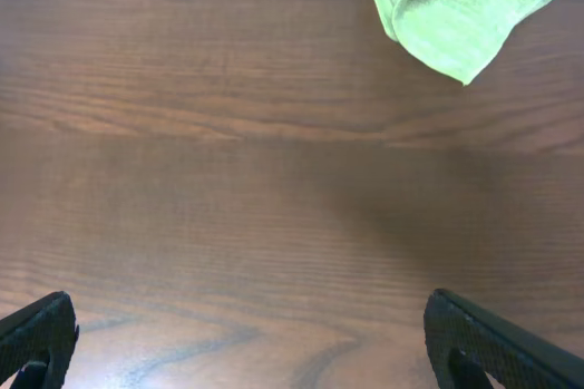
1. Is the gripper more to the left than the yellow-green cloth located at x=451, y=22 is?
Yes
2. If the end effector travels 20 centimetres straight along where it's pointed, does it stop short of the yellow-green cloth located at x=451, y=22?
Yes
3. Operator here: in the gripper camera, should I jog up or down to aim at the yellow-green cloth located at x=451, y=22?
up
